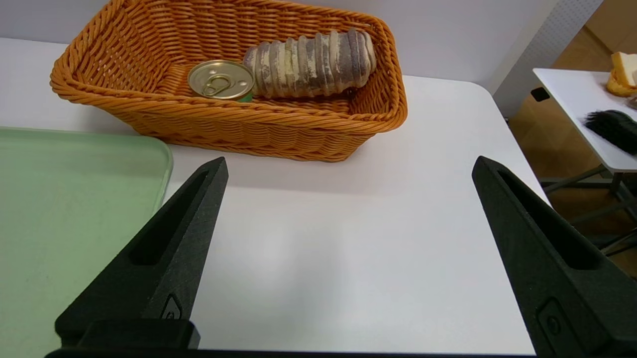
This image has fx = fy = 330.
What's the 3D distance the tin can at (x=220, y=79) to the orange basket at (x=239, y=124)? [centimeters]
8.3
How wide does the hand have to open to take the sliced loaf? [centimeters]
6.7
Tell me how long the sliced loaf is, end to end. [centimeters]
13.5
So how far away from us is the tin can in this picture? [centimeters]
34.0
